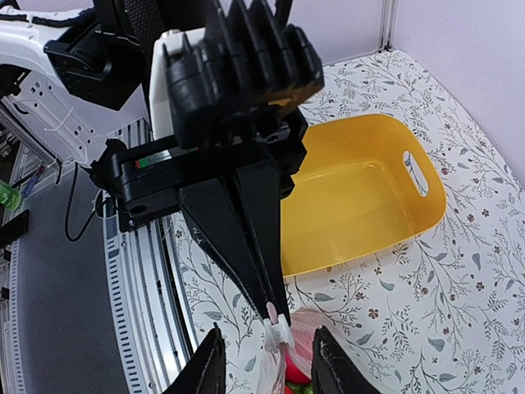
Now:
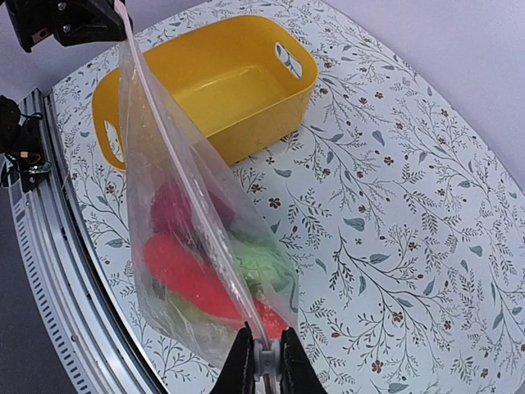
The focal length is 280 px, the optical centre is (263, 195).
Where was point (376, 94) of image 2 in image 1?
[483, 212]
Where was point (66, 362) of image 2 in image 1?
out of view
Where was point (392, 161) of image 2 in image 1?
[483, 287]
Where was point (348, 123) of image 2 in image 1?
[453, 242]
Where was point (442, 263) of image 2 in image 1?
[497, 388]
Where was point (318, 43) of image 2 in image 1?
[438, 142]
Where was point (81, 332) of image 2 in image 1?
[160, 382]
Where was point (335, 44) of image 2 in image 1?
[454, 146]
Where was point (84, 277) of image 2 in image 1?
[174, 336]
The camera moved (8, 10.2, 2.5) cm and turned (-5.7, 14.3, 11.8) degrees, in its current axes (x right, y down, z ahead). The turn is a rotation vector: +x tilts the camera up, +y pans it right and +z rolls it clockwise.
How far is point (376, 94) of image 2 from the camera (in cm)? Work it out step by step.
Match in image 1: (483, 212)
Lens distortion: too large to triangulate
Estimated depth ≈ 47.5 cm
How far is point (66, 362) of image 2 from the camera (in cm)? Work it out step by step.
Match in image 1: out of view, so can't triangulate
Estimated depth ≈ 30.9 cm
